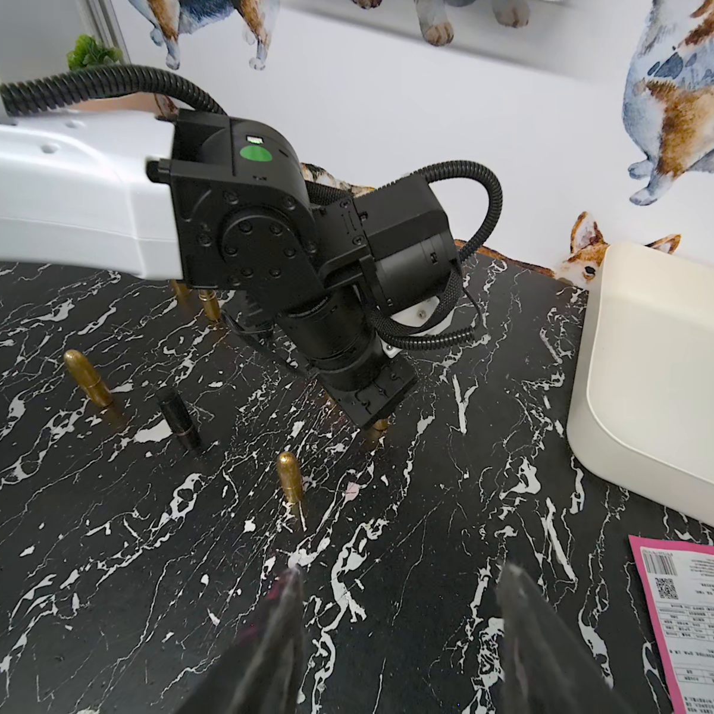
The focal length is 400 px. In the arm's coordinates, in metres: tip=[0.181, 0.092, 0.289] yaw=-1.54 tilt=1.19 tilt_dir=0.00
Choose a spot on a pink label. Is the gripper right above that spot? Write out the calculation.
Pink label: pixel (709, 630)
Spot straight below the gripper: (376, 695)
Error right in the image: about 0.292 m
Error up in the image: about 0.046 m
Image right, in the arm's axes = (cos(yaw), sin(yaw)) = (cos(-1.54), sin(-1.54)) = (0.031, -1.000)
Image up, in the arm's axes = (-sin(yaw), cos(yaw)) = (1.000, 0.031)
Move = error right * image right + error up * image up = 0.292 * (0.031, -1.000) + 0.046 * (1.000, 0.031) = (0.055, -0.291) m
Target = tip + move = (0.181, 0.092) + (0.055, -0.291) = (0.236, -0.199) m
Length of the move = sqrt(0.055^2 + (-0.291)^2) = 0.296 m
Lined up (within 0.02 m)? 0.296 >= 0.02, so no
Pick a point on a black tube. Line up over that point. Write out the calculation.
Black tube: pixel (179, 419)
Spot straight below the gripper: (376, 695)
Error right in the image: about -0.198 m
Error up in the image: about 0.186 m
Image right, in the arm's axes = (cos(yaw), sin(yaw)) = (cos(-1.54), sin(-1.54)) = (0.031, -1.000)
Image up, in the arm's axes = (-sin(yaw), cos(yaw)) = (1.000, 0.031)
Move = error right * image right + error up * image up = -0.198 * (0.031, -1.000) + 0.186 * (1.000, 0.031) = (0.180, 0.204) m
Target = tip + move = (0.181, 0.092) + (0.180, 0.204) = (0.361, 0.296) m
Length of the move = sqrt(0.180^2 + 0.204^2) = 0.272 m
Lined up before the move (within 0.02 m)? 0.272 >= 0.02, so no
